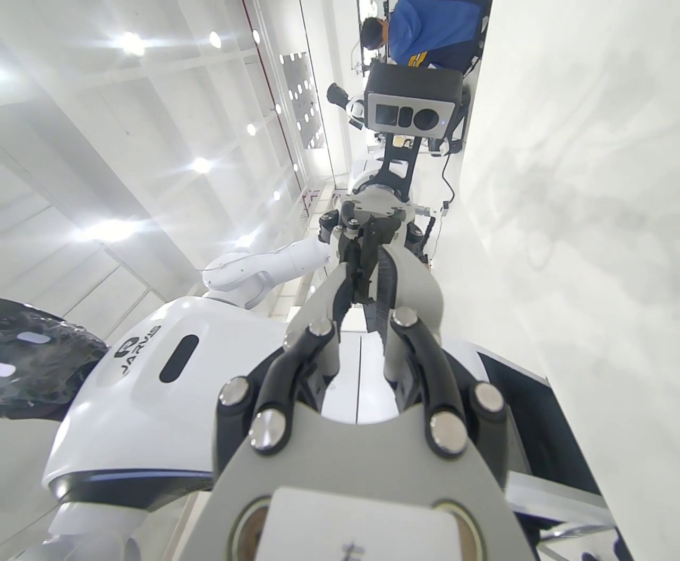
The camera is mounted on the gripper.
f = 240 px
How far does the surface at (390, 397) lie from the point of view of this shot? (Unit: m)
Close to 0.336 m.
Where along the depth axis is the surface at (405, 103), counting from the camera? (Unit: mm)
Roughly 162 mm.
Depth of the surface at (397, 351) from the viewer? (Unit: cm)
That's 8.4 cm.
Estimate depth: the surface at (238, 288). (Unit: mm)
About 576 mm from the camera.
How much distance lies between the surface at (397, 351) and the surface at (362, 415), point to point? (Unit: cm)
30.1 cm
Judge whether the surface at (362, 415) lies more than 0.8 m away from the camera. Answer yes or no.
no
